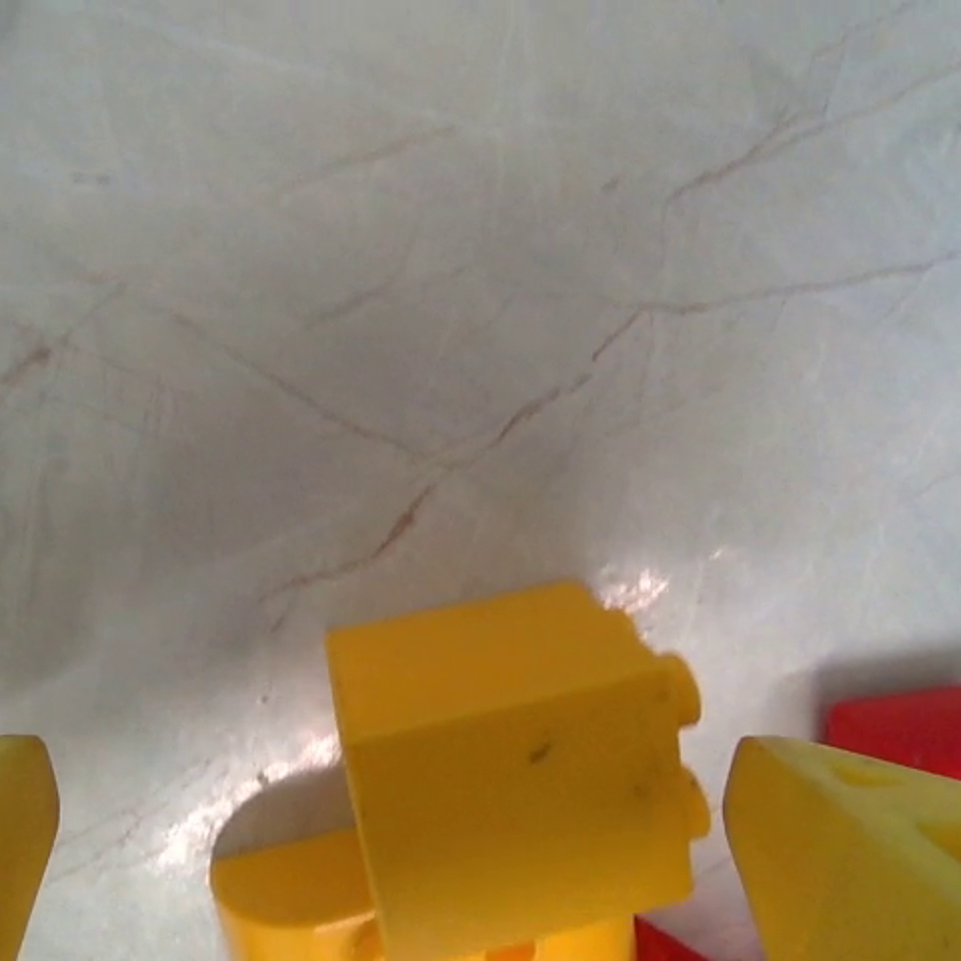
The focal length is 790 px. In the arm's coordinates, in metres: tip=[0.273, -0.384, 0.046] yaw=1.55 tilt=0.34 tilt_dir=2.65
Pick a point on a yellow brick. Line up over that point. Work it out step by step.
Yellow brick: pixel (517, 781)
Where the gripper would land: (391, 780)
Offset right in the image ≈ 0.013 m
Offset up in the image ≈ 0.003 m
Image right, in the arm's axes = (cos(yaw), sin(yaw)) = (cos(1.55), sin(1.55)) = (0.021, 1.000)
Image up, in the arm's axes = (-sin(yaw), cos(yaw)) = (-1.000, 0.021)
Move = offset right × image right + offset up × image up = 0.013 × (0.021, 1.000) + 0.003 × (-1.000, 0.021) = (-0.003, 0.013) m
Target = tip + move = (0.273, -0.384) + (-0.003, 0.013) = (0.270, -0.371) m
Distance to move = √((-0.003)² + 0.013²) = 0.013 m
Lined up already (within 0.02 m)? 0.013 < 0.02, so yes
